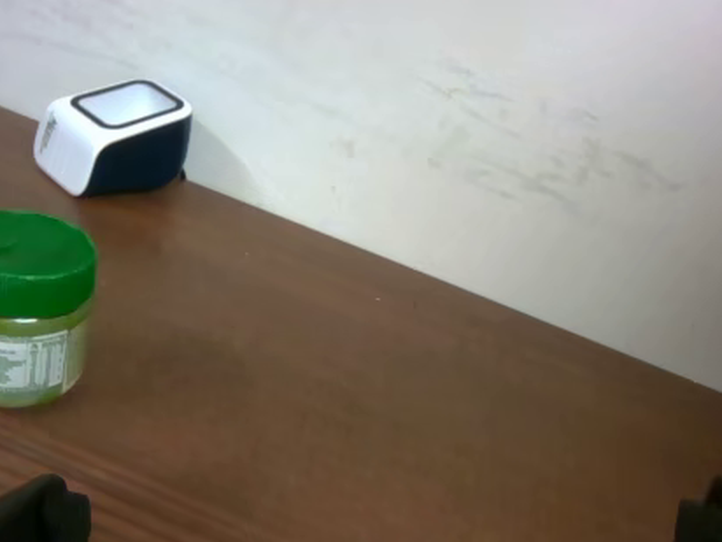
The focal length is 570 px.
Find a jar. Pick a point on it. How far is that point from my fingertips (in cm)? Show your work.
Where the fingertips would meet: at (351, 512), depth ~ 9.5 cm
Jar: at (20, 255), depth ~ 26.7 cm
Forward = object depth - fingertip depth = 26.7 - 9.5 = 17.2 cm
Right of the fingertips ~ -15.7 cm
Down from the fingertips ~ -5.8 cm
Straight-line distance = sqrt(forward**2 + right**2 + down**2) = sqrt(17.2**2 + (-15.7)**2 + (-5.8)**2) = 24.0 cm
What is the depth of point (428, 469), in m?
0.370
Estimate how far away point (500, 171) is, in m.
0.582
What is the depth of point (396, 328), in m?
0.511
